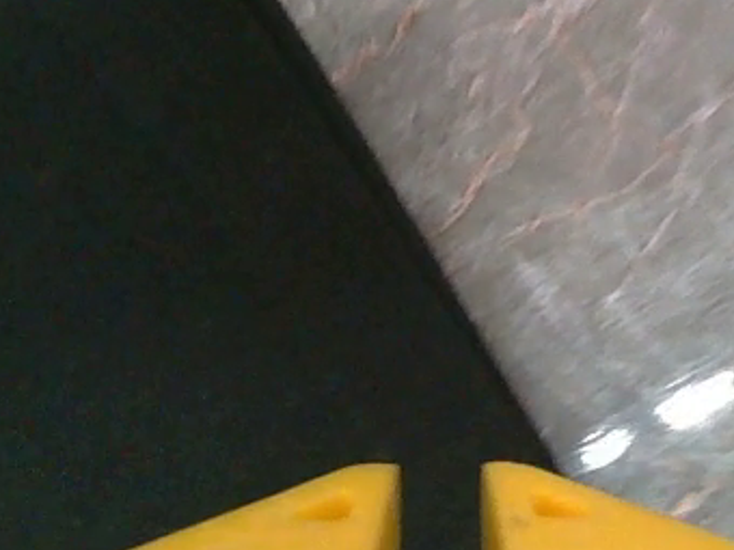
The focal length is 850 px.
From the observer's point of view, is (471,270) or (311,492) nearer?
(311,492)

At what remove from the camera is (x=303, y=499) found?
0.084 metres

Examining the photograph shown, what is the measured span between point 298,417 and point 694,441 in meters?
0.066

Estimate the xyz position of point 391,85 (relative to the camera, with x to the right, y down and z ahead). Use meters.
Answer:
(0.004, -0.029, 0.127)

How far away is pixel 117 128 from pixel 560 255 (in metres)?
0.070

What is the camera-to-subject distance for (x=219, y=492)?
0.140 meters

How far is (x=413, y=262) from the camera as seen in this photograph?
132 mm

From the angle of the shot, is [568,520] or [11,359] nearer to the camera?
[568,520]

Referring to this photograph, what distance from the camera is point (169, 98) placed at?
125 mm

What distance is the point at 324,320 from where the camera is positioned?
0.439ft

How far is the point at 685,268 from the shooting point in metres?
0.134

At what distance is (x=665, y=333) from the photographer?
136mm

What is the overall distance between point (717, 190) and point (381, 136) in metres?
0.055

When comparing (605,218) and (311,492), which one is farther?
(605,218)

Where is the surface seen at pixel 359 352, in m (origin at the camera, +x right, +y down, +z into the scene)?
(-0.001, 0.012, 0.135)

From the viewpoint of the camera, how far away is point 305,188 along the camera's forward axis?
129 mm

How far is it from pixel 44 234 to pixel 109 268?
11 millimetres

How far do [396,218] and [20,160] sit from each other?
56 millimetres

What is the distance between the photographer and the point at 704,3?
4.89 inches

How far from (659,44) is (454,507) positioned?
0.081 metres

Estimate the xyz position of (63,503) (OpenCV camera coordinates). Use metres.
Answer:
(-0.047, 0.035, 0.140)
